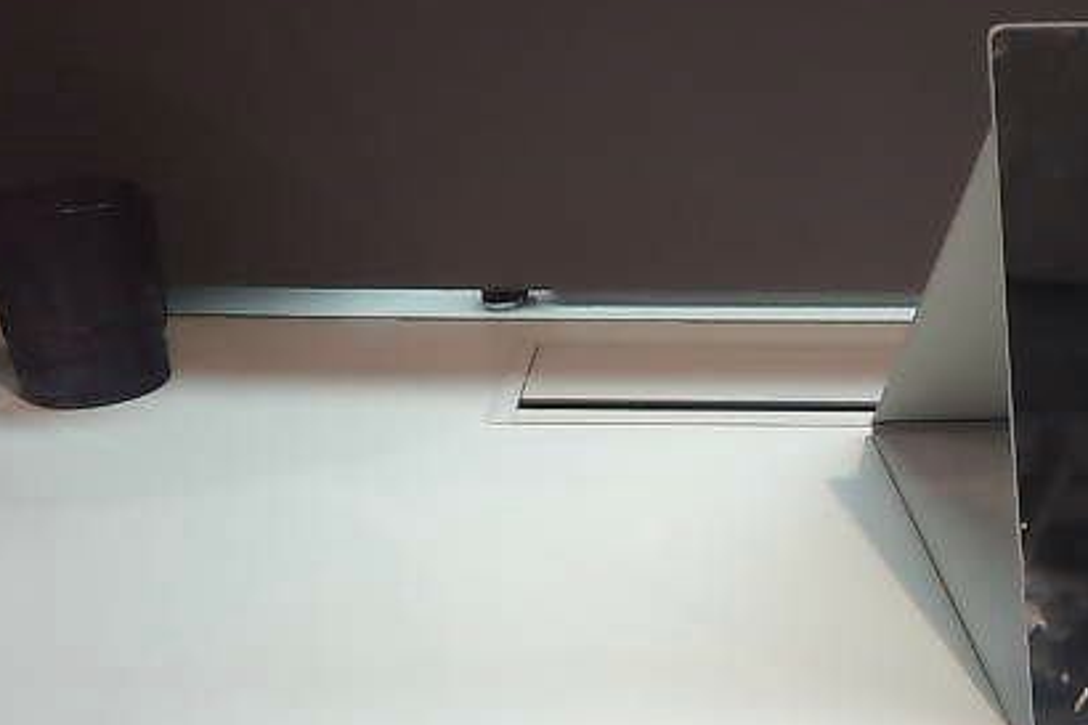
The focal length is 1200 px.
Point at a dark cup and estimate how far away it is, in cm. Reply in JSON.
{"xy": [72, 290], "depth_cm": 57.4}
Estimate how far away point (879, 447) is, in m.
0.559
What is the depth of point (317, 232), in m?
0.688
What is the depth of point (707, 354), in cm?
66.7
